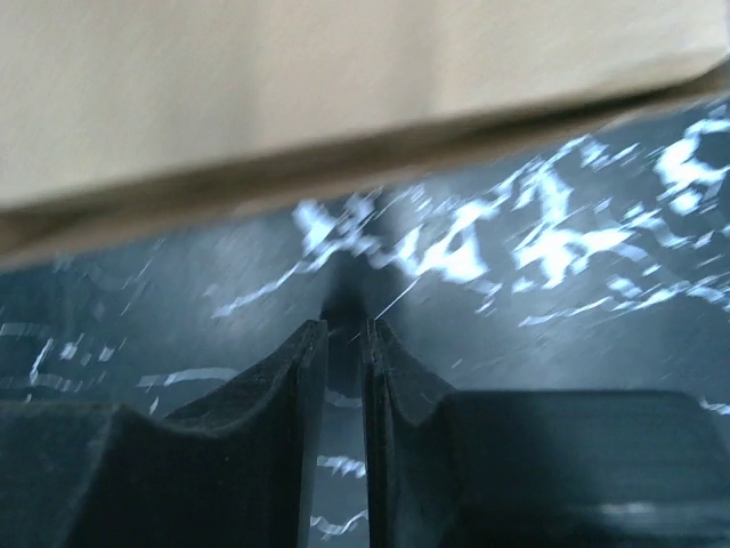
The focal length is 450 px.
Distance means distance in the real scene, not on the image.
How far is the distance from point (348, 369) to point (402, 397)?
0.284ft

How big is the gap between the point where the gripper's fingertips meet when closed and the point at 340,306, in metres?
0.013

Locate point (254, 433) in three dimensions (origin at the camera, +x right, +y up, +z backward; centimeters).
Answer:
(-1.6, -2.2, -6.3)

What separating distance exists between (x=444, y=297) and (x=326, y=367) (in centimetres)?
4.9

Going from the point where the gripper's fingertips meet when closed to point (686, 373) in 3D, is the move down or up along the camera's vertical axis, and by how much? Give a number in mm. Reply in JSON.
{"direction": "down", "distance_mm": 19}

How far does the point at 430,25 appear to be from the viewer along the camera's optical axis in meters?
0.095

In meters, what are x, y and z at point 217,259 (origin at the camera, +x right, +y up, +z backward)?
(-0.052, 0.006, -0.157)

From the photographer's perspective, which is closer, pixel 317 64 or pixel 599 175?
pixel 317 64

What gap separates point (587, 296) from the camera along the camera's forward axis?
16.2 cm

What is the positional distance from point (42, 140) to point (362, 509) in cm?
15.9

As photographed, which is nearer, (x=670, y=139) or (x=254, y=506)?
(x=254, y=506)

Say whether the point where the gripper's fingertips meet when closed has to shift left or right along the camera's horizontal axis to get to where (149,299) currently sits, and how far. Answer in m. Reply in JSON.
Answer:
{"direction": "left", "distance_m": 0.069}

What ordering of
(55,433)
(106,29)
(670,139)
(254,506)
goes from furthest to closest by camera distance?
(670,139) > (106,29) > (254,506) > (55,433)

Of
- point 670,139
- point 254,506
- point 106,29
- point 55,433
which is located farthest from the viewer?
point 670,139

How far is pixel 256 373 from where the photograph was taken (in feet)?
0.313

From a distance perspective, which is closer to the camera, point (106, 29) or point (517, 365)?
point (106, 29)

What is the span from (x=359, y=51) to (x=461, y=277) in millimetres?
88

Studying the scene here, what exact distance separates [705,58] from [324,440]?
0.524ft

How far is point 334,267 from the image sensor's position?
0.158 meters

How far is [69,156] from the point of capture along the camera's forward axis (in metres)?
0.099

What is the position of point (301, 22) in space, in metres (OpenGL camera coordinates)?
(-0.014, 0.054, -0.094)

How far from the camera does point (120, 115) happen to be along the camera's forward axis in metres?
0.097

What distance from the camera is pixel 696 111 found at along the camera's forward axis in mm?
152

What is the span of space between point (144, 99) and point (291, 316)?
0.086 m

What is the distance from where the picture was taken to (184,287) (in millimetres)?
159

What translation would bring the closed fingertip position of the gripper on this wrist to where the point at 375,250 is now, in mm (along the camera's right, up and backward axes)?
(12, 26, -8)

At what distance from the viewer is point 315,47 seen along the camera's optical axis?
96mm
